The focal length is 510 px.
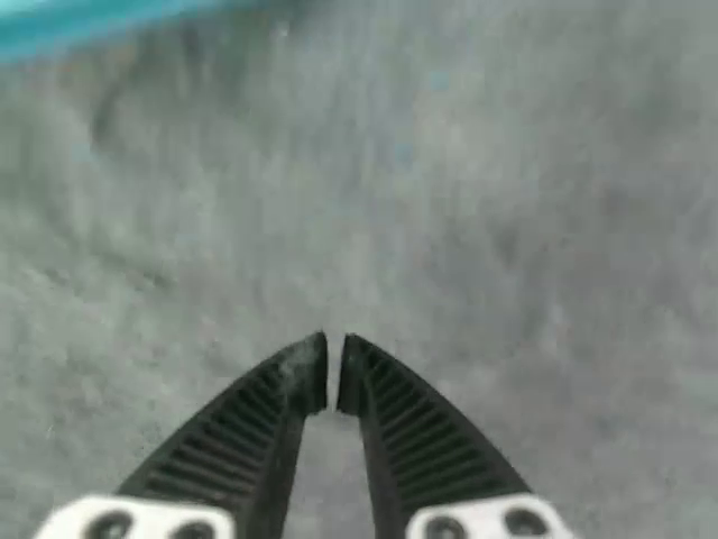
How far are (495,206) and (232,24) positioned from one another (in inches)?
4.89

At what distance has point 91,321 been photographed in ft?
0.635

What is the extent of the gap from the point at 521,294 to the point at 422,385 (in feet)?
0.400

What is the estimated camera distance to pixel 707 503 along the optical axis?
24.7cm

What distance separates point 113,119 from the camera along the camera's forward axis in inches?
7.34

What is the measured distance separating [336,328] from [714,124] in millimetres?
186

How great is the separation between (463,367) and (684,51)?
16.4cm

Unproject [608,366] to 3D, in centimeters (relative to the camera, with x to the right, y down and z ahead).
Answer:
(11.4, 4.6, 22.9)

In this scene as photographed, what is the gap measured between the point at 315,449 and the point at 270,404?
0.117 metres

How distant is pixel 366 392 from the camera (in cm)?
11.2

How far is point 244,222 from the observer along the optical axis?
0.198 meters

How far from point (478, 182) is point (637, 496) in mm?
168

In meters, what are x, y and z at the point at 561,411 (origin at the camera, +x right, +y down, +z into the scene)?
(0.093, 0.066, 0.228)

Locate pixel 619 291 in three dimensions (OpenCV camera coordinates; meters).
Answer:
(0.117, 0.012, 0.225)

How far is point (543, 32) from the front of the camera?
0.206 meters

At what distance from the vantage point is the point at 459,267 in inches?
8.39

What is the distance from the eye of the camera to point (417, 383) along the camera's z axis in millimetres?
112

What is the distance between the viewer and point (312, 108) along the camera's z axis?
0.197 metres
